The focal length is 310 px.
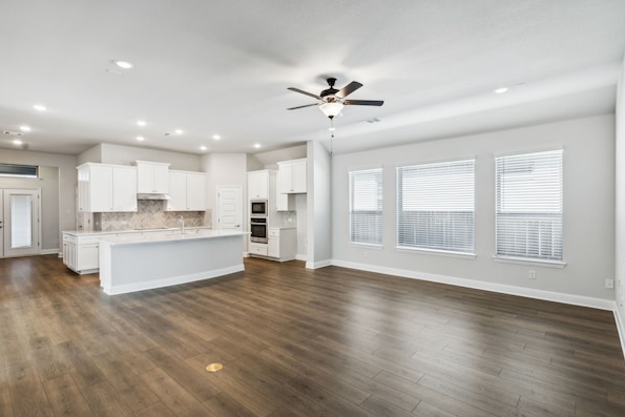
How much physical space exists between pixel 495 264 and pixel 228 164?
270 inches

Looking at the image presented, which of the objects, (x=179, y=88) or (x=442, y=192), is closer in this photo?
(x=179, y=88)

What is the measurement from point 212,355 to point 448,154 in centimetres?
504

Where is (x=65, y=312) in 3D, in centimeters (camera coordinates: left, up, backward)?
(332, -140, -413)

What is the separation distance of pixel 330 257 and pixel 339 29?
5.63m

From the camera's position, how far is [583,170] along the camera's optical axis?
4432mm

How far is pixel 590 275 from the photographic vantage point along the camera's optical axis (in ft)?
14.4

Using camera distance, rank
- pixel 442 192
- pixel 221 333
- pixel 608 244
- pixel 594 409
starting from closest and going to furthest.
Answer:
pixel 594 409
pixel 221 333
pixel 608 244
pixel 442 192

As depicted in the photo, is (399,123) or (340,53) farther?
(399,123)

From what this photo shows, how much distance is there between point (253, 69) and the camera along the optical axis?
3.30m

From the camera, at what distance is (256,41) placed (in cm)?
274

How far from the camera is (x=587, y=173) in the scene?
4.41 m

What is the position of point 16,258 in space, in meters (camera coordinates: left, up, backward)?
(7.97, -1.35, -8.22)

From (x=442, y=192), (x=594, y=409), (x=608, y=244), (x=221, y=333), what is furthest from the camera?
(x=442, y=192)

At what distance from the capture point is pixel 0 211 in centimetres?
825

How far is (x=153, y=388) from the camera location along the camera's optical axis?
2.44 m

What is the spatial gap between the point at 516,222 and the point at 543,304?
4.19 feet

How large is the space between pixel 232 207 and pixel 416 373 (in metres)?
6.93

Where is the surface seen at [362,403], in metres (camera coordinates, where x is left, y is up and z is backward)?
(-0.36, -1.42, -2.26)

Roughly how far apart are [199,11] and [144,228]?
6893mm

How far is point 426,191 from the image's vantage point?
6084 mm

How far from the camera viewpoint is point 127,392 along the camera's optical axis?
2381 millimetres

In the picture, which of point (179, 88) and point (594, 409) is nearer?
point (594, 409)
